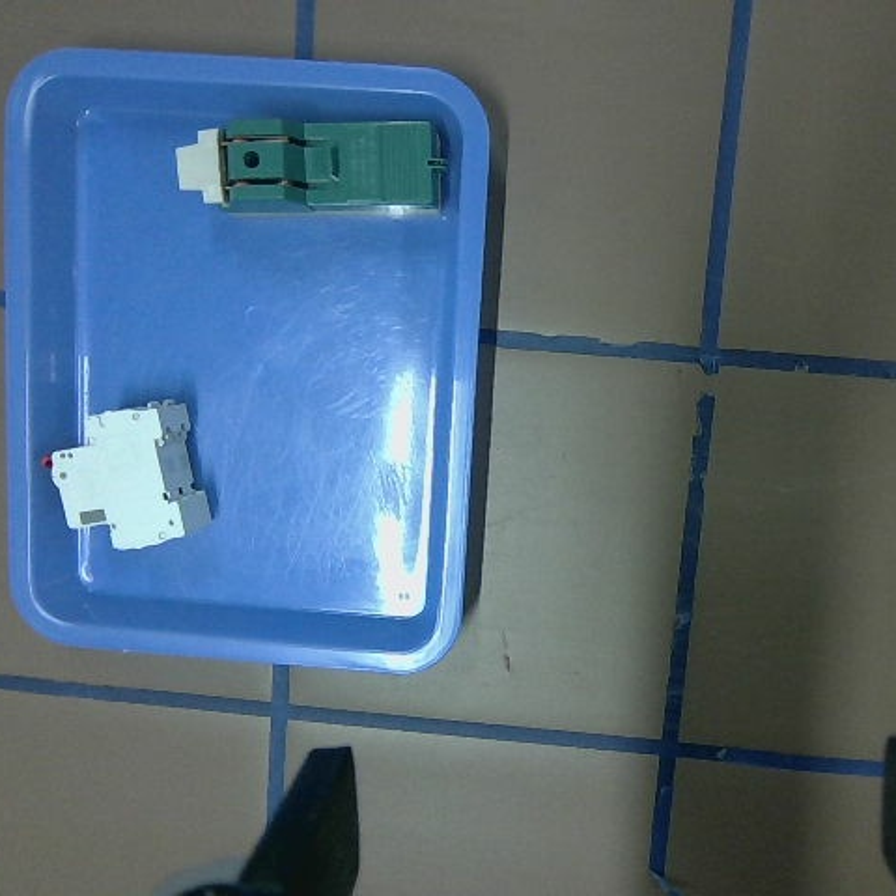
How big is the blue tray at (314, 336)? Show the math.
Physical size ≈ 33.4 cm
Edges: (218, 655), (252, 59)
Size in the image = √((252 − 218)² + (655 − 59)²) = 597 px
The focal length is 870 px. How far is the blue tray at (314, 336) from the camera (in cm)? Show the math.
Depth = focal length × physical size / size in the image = 870 × 33.4 / 597 = 48.7 cm
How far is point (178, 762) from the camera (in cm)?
54.3
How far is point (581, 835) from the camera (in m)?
0.537
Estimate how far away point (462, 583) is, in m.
0.494
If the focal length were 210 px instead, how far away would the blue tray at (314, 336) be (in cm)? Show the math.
Depth = focal length × physical size / size in the image = 210 × 33.4 / 597 = 11.7 cm
